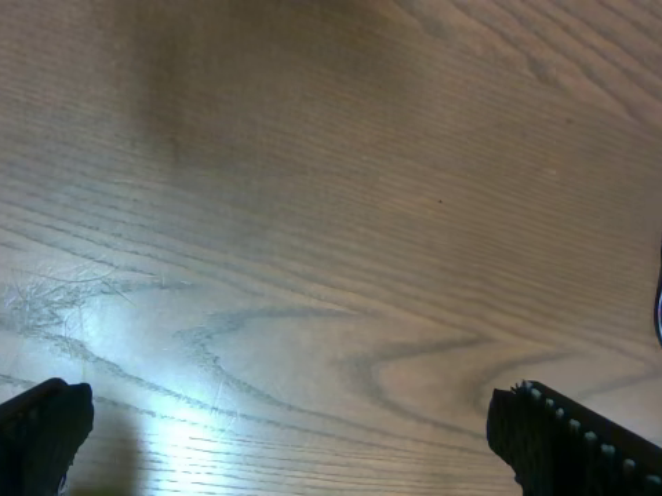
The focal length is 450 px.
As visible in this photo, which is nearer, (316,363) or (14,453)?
(14,453)

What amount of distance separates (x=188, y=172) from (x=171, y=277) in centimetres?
6.1

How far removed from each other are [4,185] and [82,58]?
0.076 meters

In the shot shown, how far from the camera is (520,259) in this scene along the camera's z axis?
334 mm

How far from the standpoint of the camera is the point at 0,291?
0.736ft

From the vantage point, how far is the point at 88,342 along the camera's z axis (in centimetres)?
24.5

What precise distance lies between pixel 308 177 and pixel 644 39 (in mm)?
262

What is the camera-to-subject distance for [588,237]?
35.1 centimetres

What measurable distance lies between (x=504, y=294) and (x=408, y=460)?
142 mm

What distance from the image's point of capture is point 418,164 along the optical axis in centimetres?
29.2

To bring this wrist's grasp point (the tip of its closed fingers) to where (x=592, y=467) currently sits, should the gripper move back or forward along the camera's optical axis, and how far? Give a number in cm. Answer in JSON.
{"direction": "back", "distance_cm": 2.0}

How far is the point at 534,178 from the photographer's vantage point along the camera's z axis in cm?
32.4

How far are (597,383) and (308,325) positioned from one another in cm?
26.2

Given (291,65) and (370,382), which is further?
(370,382)

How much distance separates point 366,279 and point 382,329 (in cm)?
3.9

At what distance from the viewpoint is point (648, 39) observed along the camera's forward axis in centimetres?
33.2

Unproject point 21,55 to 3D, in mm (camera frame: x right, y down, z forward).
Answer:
(-153, -95, 208)

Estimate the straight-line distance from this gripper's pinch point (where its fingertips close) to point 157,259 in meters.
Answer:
0.181

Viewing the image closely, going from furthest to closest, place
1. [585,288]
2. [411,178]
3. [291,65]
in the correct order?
[585,288] → [411,178] → [291,65]

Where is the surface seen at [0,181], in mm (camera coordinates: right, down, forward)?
(-169, -34, 215)

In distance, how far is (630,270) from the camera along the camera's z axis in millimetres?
372

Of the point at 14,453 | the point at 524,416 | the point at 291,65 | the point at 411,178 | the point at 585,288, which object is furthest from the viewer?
the point at 585,288

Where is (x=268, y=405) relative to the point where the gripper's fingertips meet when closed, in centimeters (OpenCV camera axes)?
(-3.3, 7.0, 19.6)

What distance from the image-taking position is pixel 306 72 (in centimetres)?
25.7

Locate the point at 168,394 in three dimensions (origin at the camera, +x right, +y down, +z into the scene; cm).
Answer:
(-10.0, 9.0, 26.7)

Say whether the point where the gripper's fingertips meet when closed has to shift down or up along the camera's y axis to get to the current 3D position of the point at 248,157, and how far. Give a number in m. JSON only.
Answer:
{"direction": "up", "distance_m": 0.086}
